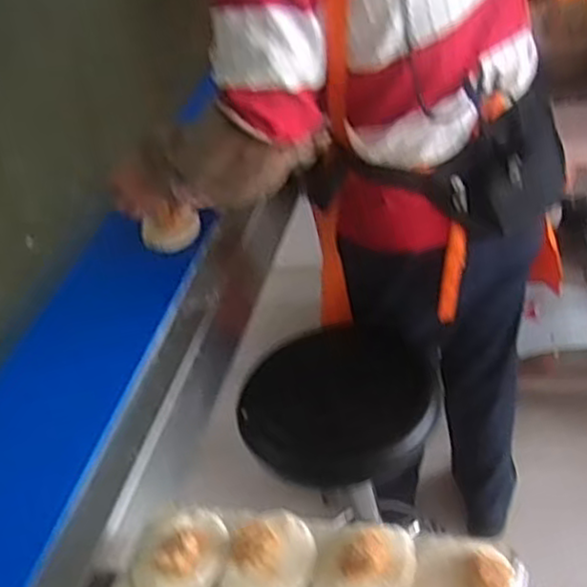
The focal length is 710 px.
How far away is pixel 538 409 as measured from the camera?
1.727 meters

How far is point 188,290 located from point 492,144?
18.75 inches

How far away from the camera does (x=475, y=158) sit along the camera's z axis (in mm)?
946

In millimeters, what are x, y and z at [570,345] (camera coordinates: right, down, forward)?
(711, 127, 1763)

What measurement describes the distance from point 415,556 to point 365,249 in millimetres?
511

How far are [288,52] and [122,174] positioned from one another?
1.125ft

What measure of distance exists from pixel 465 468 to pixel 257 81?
0.923m

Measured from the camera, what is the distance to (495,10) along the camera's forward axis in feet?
2.981

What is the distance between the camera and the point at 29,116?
240.4 cm

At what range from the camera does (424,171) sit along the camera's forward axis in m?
0.953

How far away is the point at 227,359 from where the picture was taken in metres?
1.109

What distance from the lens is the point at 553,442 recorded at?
66.35 inches

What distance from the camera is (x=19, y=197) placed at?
246.5 centimetres

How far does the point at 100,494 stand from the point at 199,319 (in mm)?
297

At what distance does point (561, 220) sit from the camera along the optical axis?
88.97 inches

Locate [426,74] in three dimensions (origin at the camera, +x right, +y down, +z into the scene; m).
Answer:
(0.157, -0.244, 0.866)

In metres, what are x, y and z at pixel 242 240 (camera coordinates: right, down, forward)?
(-0.073, -0.077, 1.213)

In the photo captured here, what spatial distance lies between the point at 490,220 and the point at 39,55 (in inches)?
69.33
